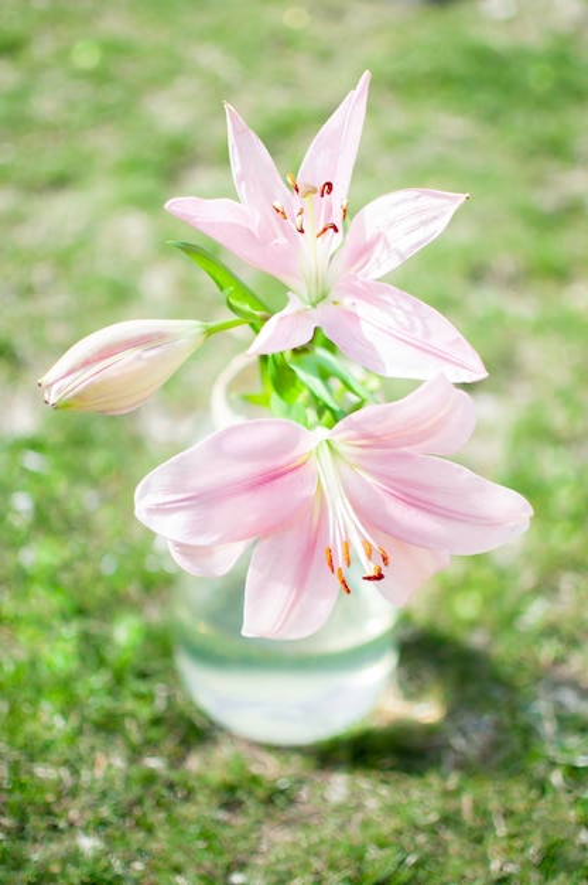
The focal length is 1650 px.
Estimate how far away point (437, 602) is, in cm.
103.6
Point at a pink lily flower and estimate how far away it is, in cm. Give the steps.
Pixel: (331, 505)
Edges: (153, 530), (520, 496)
Span in the image = sqrt((520 - 153)^2 + (530 - 496)^2) = 369 px
True span: about 14.5 cm
Distance = focal length * true span / span in the image = 1650 * 14.5 / 369 = 64.8 cm
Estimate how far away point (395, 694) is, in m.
0.982
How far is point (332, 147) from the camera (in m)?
0.666
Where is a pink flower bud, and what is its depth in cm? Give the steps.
Pixel: (120, 365)
Edges: (45, 397), (208, 327)
Span in the image = sqrt((208 - 45)^2 + (397 - 327)^2) = 177 px
True span: about 6.8 cm
Distance = focal length * true span / span in the image = 1650 * 6.8 / 177 = 63.4 cm
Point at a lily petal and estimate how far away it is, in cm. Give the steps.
Pixel: (434, 502)
Edges: (342, 478), (527, 526)
Span in the image = sqrt((527 - 342)^2 + (526 - 478)^2) = 191 px
True span: about 7.5 cm
Distance = focal length * true span / span in the image = 1650 * 7.5 / 191 = 64.8 cm
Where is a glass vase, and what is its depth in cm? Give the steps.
Pixel: (269, 665)
Edges: (215, 382), (314, 741)
Span in the image = sqrt((314 - 215)^2 + (741 - 382)^2) = 372 px
True span: about 19.5 cm
Distance = focal length * true span / span in the image = 1650 * 19.5 / 372 = 86.5 cm
